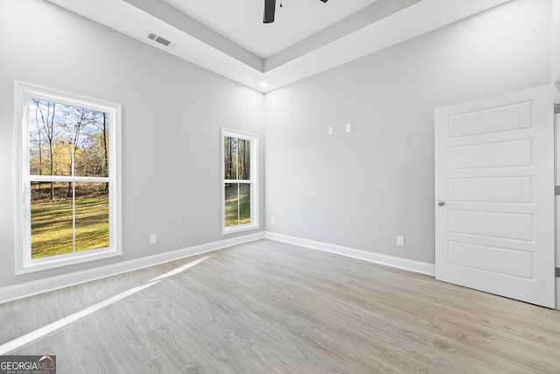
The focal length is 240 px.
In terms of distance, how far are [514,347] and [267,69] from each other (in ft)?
14.6

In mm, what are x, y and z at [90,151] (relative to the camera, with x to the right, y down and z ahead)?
(-2349, -434, 2920)

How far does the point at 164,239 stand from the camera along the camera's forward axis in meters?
3.47

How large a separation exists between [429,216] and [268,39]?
3.44 meters

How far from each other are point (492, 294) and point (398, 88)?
2.69m

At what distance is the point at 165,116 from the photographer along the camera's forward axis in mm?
3477

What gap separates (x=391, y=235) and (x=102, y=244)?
3.86m

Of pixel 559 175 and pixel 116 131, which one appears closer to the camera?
pixel 559 175

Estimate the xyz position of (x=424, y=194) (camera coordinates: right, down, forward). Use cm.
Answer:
(188, 10, 305)

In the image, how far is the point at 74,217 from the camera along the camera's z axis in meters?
2.80

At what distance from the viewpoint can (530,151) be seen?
7.59 ft

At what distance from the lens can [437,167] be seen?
111 inches

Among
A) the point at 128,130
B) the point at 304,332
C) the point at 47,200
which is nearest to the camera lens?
the point at 304,332

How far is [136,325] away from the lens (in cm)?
191

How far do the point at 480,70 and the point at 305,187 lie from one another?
9.19ft

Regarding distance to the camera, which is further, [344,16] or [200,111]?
[200,111]

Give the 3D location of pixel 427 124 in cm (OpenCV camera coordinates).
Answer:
(190, -80, 303)

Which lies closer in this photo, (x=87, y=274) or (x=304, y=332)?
(x=304, y=332)

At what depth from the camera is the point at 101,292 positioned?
249 cm

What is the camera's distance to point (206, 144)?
13.1 feet

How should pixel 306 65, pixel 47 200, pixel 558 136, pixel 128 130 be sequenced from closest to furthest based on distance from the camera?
pixel 558 136 < pixel 47 200 < pixel 128 130 < pixel 306 65

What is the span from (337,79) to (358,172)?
1.60m

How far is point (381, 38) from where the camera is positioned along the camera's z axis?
317 centimetres
